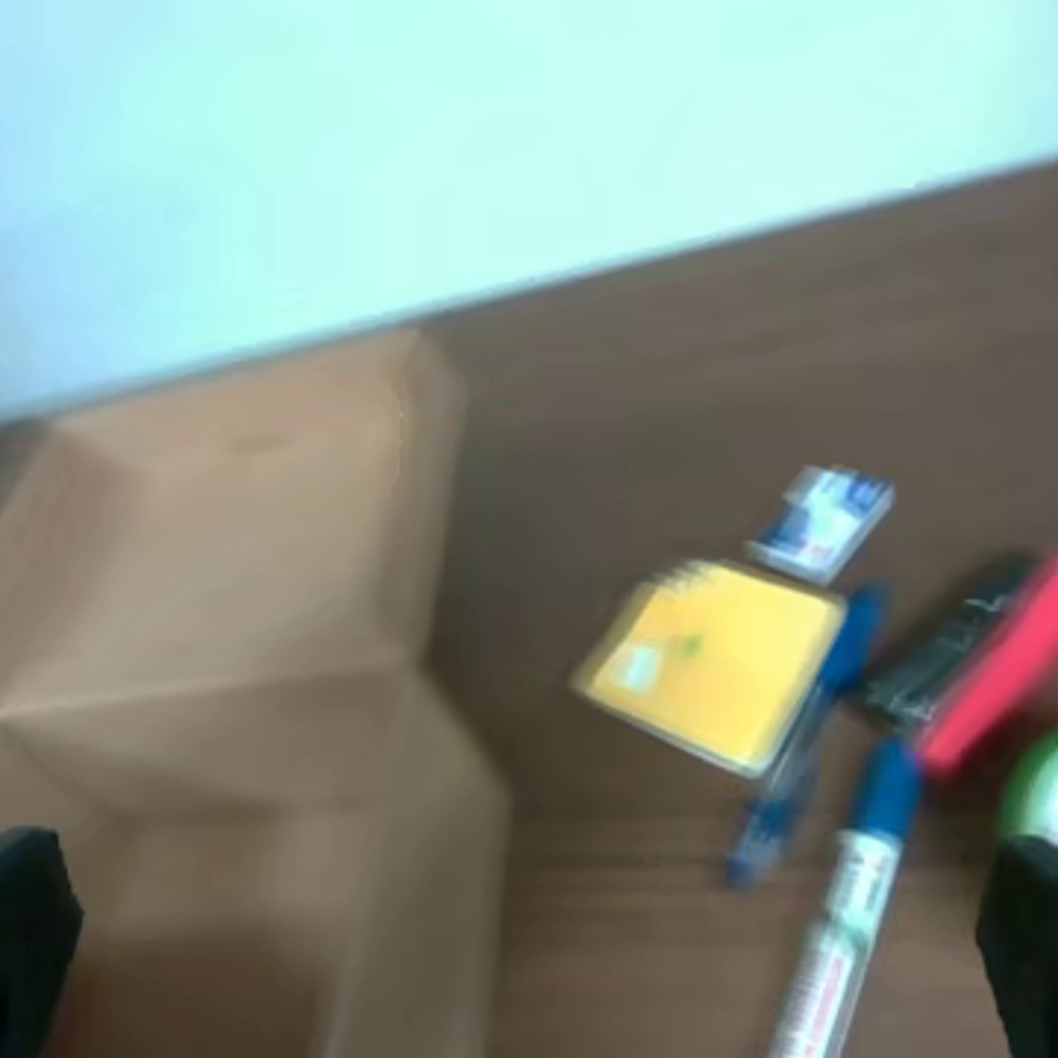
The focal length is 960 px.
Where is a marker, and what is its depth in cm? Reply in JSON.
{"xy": [783, 794], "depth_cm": 35.0}
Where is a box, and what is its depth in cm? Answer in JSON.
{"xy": [174, 630], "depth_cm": 37.5}
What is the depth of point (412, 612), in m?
0.337
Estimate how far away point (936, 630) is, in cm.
37.7
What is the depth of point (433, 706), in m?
0.340
